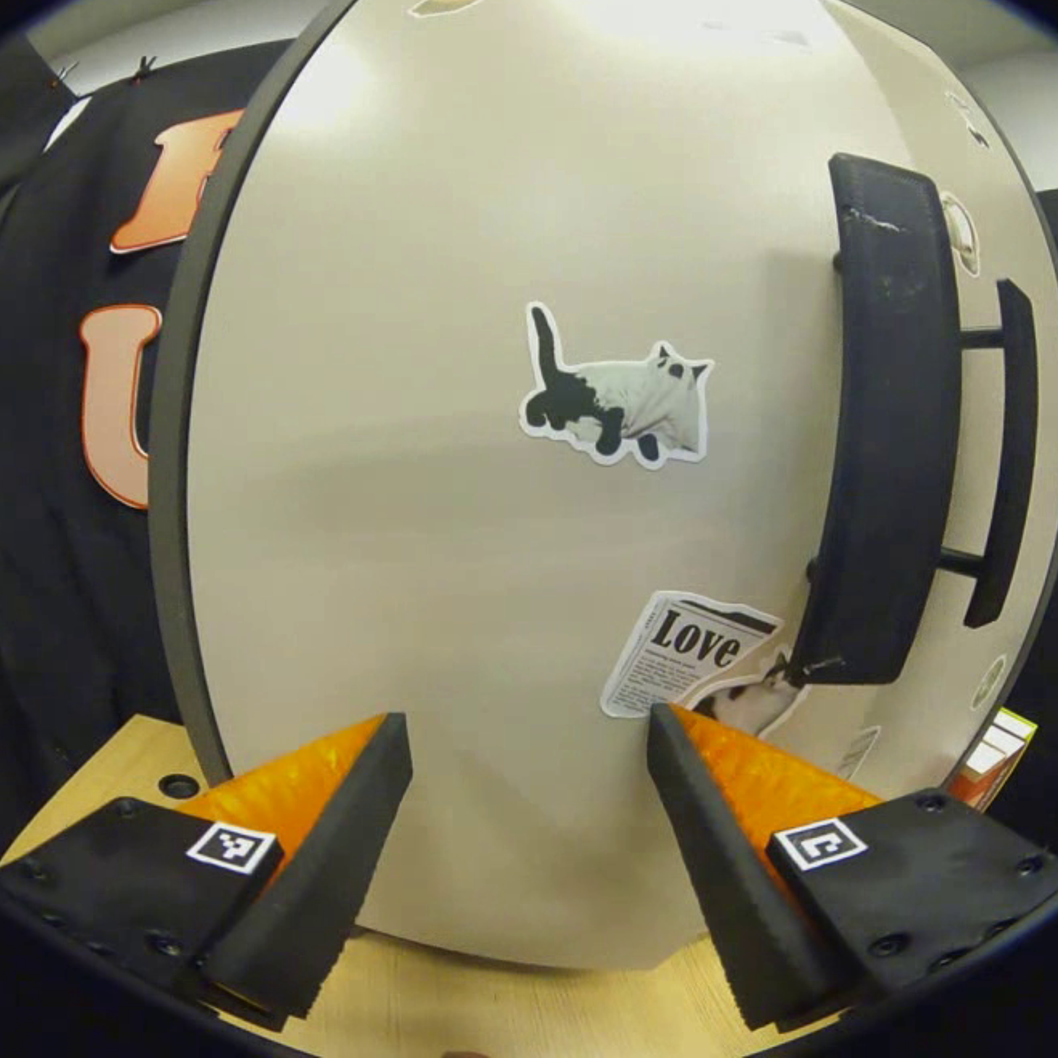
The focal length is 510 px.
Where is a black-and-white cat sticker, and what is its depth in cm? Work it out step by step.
Position in the image: (618, 405)
Endpoints: (534, 372), (705, 424)
Apparent size = √((705 − 534)² + (424 − 372)²) = 179 px
Actual size ≈ 5.4 cm
Distance = focal length × actual size ÷ apparent size = 510 × 5.4 ÷ 179 = 15.4 cm
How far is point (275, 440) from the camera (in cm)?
16.1
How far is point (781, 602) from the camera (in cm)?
15.1
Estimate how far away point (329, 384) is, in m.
0.157
